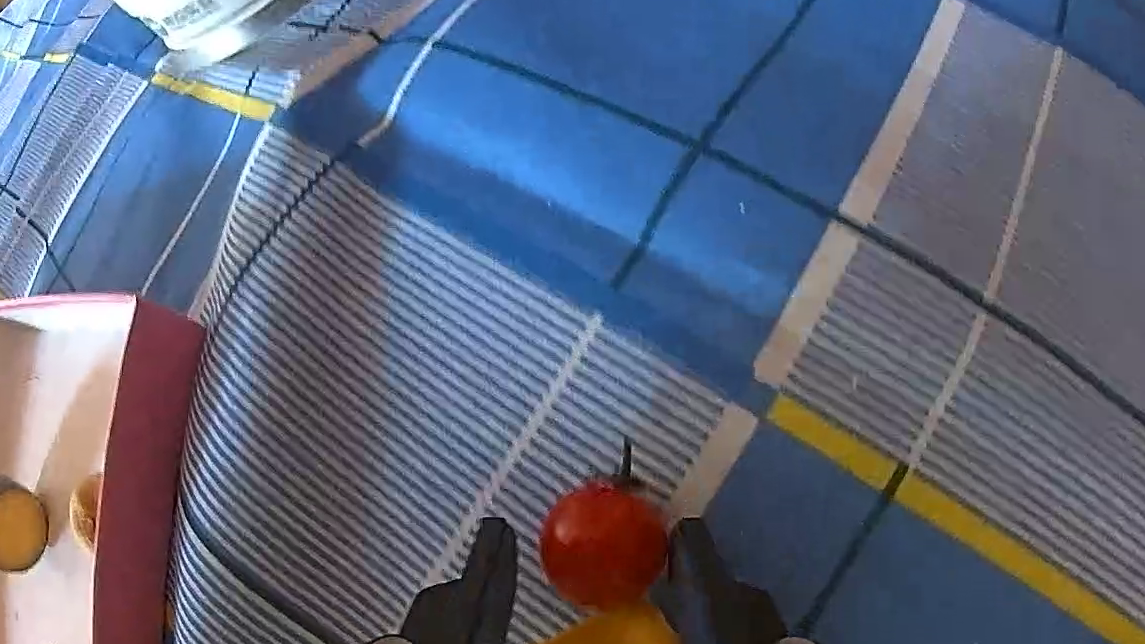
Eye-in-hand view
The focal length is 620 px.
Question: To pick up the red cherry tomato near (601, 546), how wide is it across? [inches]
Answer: For the red cherry tomato near (601, 546), the width is 1.0 inches.

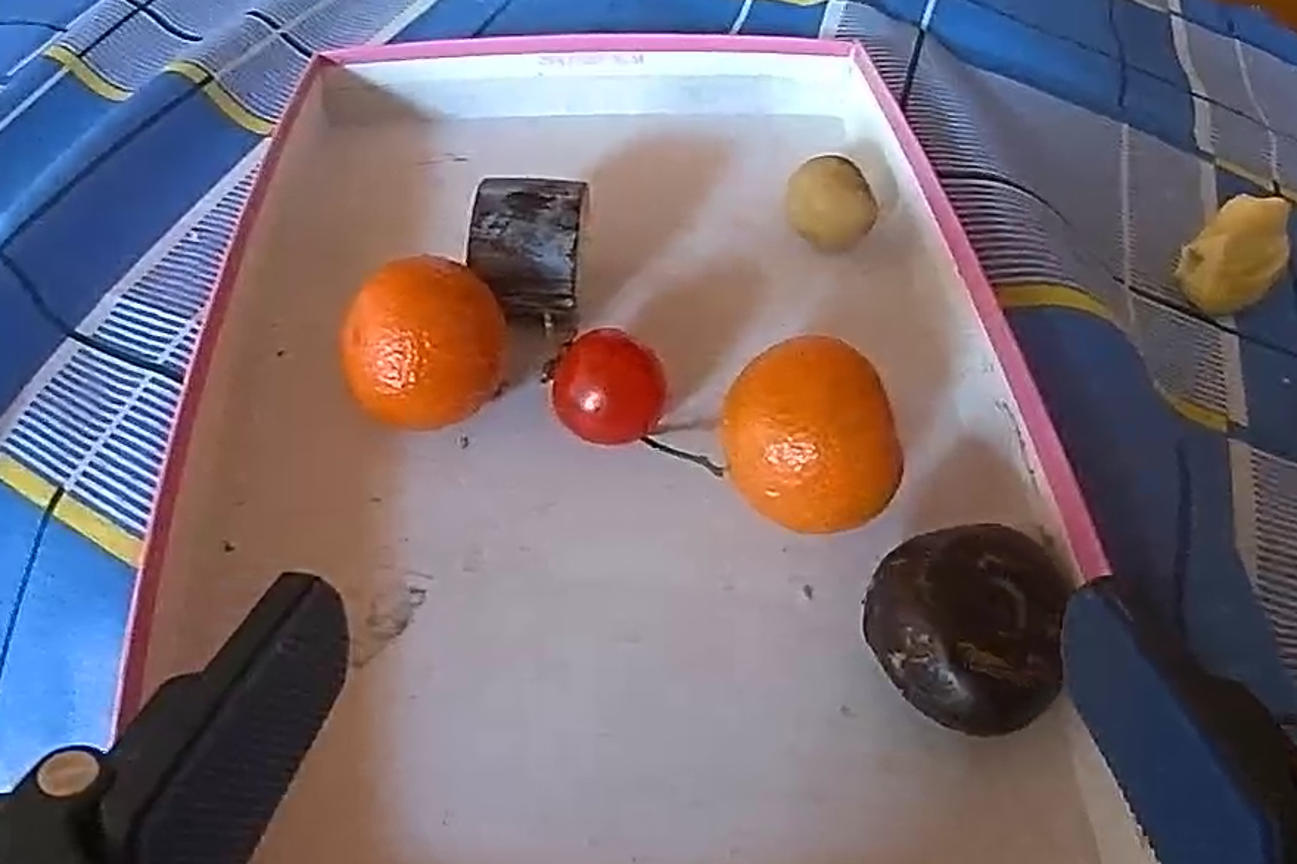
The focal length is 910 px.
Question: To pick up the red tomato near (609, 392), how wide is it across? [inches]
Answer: For the red tomato near (609, 392), the width is 1.0 inches.

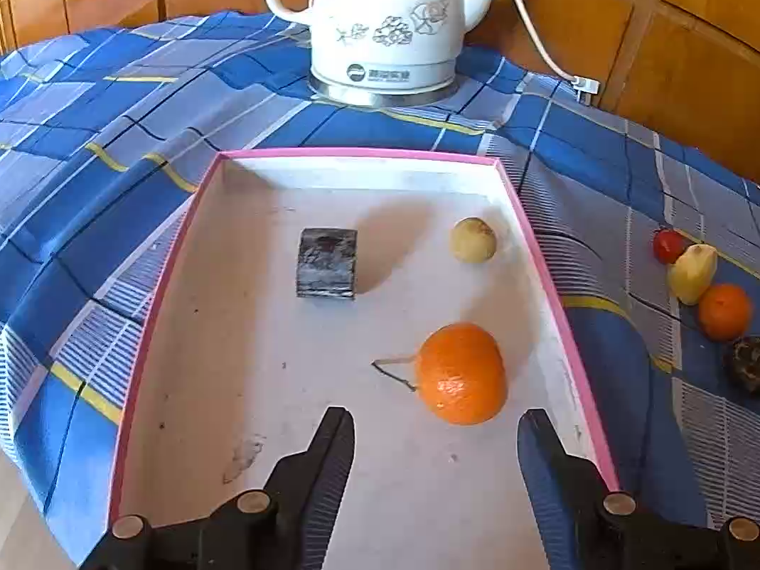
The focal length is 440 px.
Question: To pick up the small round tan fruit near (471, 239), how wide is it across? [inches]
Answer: For the small round tan fruit near (471, 239), the width is 1.0 inches.

